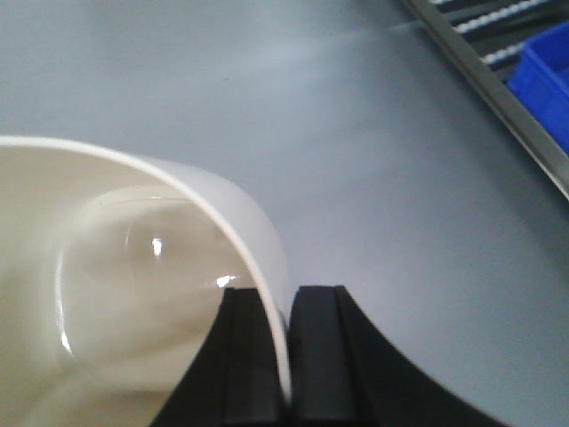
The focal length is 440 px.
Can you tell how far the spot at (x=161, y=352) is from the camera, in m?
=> 0.18 meters
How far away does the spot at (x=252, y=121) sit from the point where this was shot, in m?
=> 1.42 meters
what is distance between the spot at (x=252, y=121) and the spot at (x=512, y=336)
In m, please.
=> 0.95 meters
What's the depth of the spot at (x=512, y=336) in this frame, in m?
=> 1.10 meters
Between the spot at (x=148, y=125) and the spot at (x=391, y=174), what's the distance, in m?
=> 0.72 meters
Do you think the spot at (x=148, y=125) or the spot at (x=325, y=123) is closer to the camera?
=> the spot at (x=148, y=125)
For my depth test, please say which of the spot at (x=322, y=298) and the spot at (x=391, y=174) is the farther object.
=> the spot at (x=391, y=174)
